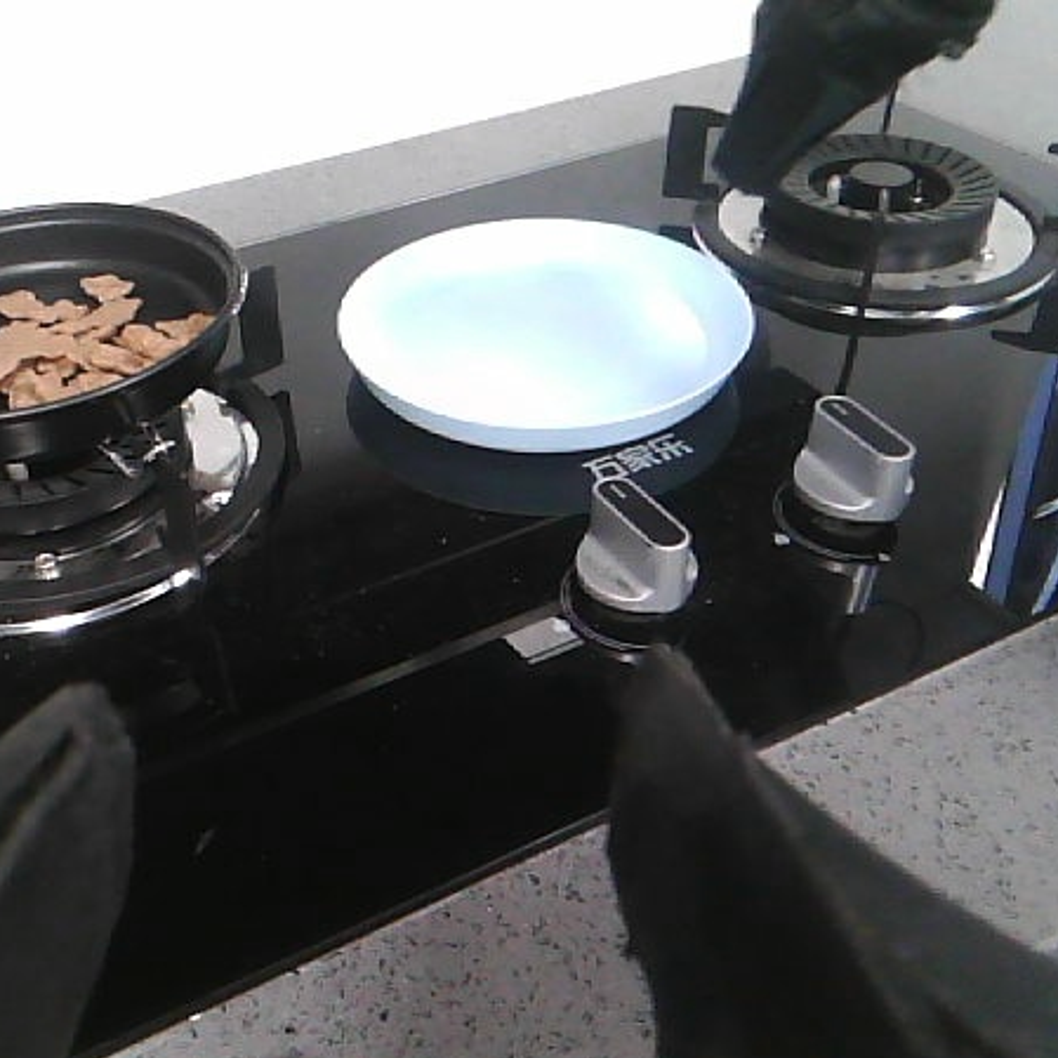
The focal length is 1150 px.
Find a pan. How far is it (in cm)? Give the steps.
Position in the image: (512, 335)
Edge pixels: (340, 334), (752, 334)
Size in pixels = 752 - 340 = 412 px
Real size ≈ 18.0 cm
Depth = focal length * real size / size in pixels = 1150 * 18.0 / 412 = 50.2 cm
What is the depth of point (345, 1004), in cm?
30.6
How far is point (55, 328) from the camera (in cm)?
44.5
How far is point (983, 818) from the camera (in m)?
0.336
